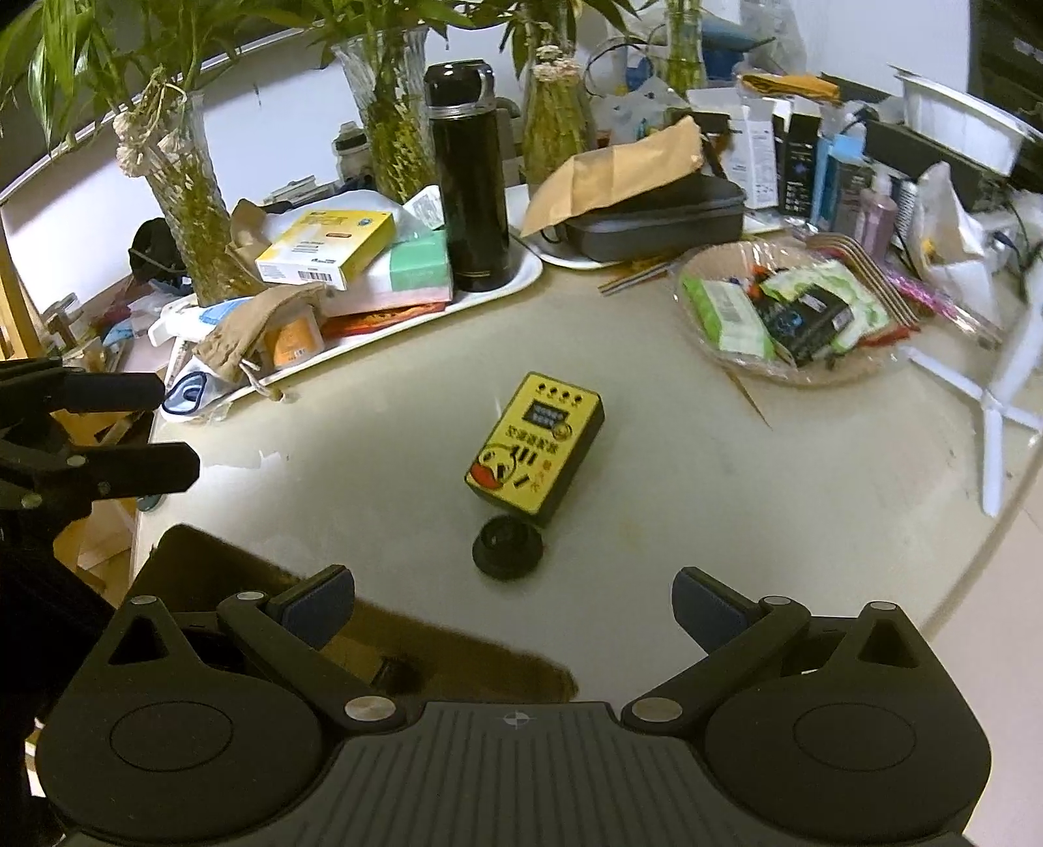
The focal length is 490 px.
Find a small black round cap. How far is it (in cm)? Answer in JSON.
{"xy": [507, 546], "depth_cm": 27.4}
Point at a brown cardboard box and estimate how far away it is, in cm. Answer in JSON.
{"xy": [418, 642], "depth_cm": 20.8}
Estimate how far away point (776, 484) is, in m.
0.304
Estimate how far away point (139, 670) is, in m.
0.051
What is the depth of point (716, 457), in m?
0.325
